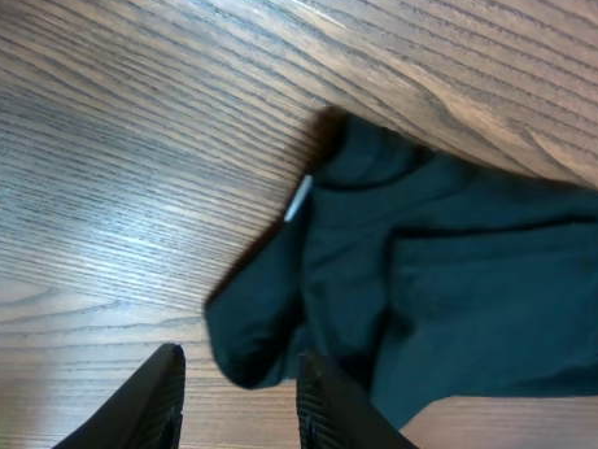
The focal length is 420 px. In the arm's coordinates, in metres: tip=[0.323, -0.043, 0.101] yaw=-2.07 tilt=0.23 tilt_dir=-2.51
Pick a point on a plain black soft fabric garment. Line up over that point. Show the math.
Plain black soft fabric garment: at (459, 274)
Spot straight below the gripper: (190, 163)
Offset right in the image ~ 0.152 m
Offset up in the image ~ -0.078 m
Image right, in the arm's axes = (cos(yaw), sin(yaw)) = (cos(-2.07), sin(-2.07)) = (-0.479, -0.878)
Image up, in the arm's axes = (-sin(yaw), cos(yaw)) = (0.878, -0.479)
Move = offset right * image right + offset up * image up = 0.152 * (-0.479, -0.878) + (-0.078) * (0.878, -0.479) = (-0.141, -0.096) m
Goal = tip + move = (0.323, -0.043) + (-0.141, -0.096) = (0.182, -0.139) m
Distance to move = sqrt((-0.141)**2 + (-0.096)**2) = 0.171 m
Lined up already (within 0.02 m)? 0.171 >= 0.02, so no
